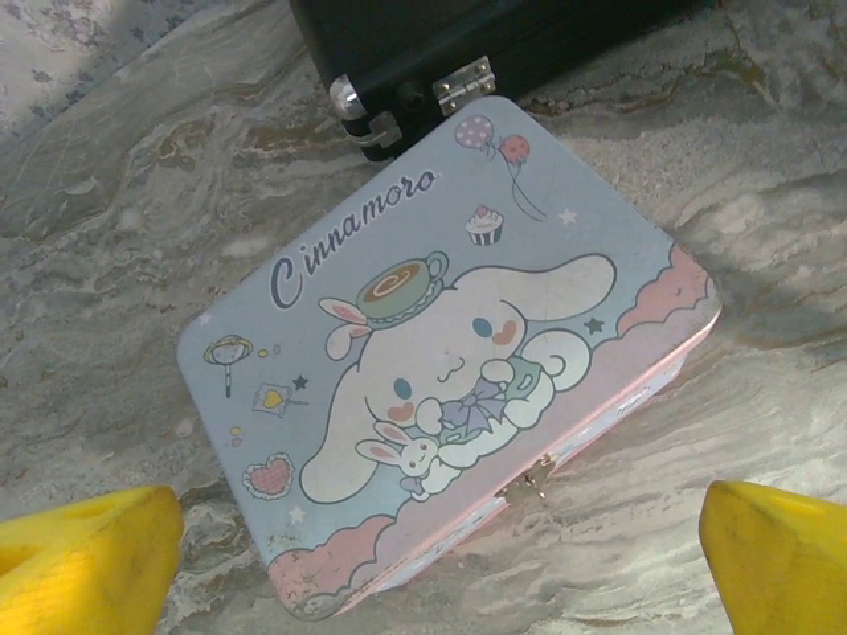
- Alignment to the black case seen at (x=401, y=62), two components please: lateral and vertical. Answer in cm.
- left 1.8 cm, up 7.6 cm
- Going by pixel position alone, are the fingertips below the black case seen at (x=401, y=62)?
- yes
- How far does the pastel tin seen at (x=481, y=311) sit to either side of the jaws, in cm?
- right 1.5 cm
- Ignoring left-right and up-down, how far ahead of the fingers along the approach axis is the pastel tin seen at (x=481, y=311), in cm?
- 9.6 cm
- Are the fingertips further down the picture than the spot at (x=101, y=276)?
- yes
